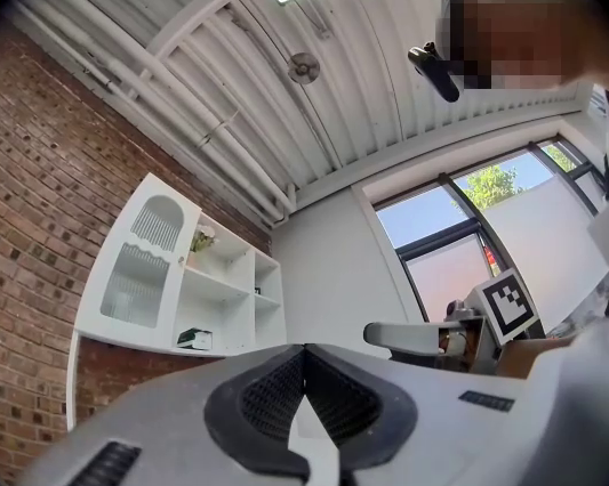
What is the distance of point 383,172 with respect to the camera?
173.5 centimetres

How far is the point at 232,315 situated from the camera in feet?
2.995

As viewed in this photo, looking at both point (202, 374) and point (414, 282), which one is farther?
point (414, 282)

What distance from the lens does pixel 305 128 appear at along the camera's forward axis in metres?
1.577

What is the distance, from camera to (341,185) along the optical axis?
1.877 meters

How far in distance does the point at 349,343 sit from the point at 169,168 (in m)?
1.953

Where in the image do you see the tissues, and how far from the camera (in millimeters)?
(194, 338), 540 millimeters

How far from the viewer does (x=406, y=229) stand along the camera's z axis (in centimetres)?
164.8

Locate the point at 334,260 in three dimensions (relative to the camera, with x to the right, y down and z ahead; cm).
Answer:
(27.2, 16.1, 155.5)

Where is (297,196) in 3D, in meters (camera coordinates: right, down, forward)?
(-0.083, -0.567, 2.074)

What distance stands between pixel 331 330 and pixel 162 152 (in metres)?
2.000

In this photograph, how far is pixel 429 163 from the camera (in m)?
1.560

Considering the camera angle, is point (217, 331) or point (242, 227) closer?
point (217, 331)

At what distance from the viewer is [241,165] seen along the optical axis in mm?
1425

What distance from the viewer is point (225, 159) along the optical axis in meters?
1.296

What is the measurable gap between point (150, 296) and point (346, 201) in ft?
5.952

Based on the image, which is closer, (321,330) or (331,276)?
(321,330)

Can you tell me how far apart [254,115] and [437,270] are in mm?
2195
